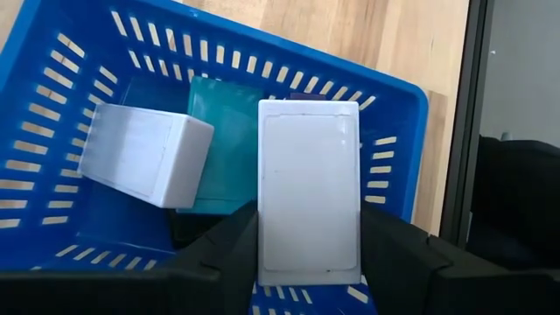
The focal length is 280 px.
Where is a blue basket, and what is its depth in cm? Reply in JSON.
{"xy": [76, 227], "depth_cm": 13.3}
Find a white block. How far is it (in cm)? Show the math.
Location: (144, 153)
Edge pixels: (133, 195), (157, 110)
Apparent size = sqrt((157 - 133)**2 + (195 - 110)**2) = 88 px
Actual size ~ 3.3 cm
Depth = focal length * actual size / apparent size = 280 * 3.3 / 88 = 10.5 cm
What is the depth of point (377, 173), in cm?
13.7
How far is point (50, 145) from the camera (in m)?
0.111
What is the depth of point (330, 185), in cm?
9.5
